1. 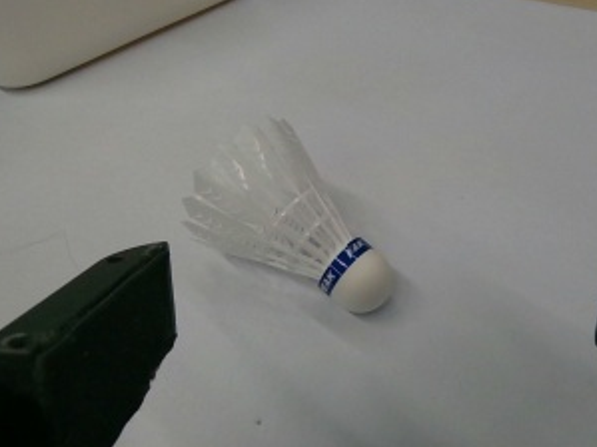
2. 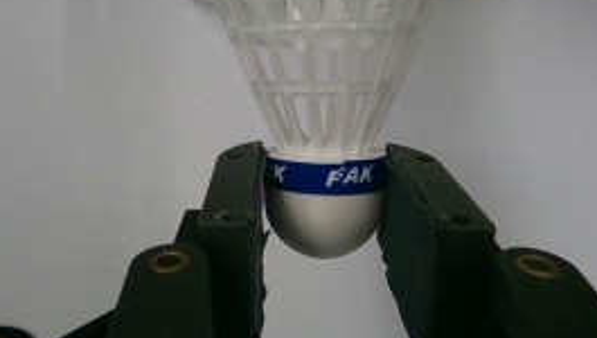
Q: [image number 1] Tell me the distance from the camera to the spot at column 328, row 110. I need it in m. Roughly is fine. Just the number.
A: 0.27
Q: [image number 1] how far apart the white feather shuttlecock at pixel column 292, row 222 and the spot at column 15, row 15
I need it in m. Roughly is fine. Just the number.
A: 0.28
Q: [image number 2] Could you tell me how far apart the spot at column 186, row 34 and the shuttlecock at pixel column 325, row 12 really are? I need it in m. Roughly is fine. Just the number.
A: 0.26
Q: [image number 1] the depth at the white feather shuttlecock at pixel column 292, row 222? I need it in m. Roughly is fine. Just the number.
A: 0.16
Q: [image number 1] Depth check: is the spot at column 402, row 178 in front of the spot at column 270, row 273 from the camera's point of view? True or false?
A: False.
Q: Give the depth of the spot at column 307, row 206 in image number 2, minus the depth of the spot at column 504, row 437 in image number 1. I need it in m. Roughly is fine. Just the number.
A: -0.04
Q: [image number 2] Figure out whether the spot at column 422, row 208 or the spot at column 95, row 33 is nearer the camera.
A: spot at column 422, row 208
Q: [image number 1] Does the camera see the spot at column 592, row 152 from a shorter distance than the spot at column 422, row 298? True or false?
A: False.
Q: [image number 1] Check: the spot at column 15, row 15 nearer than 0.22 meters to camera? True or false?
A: False.
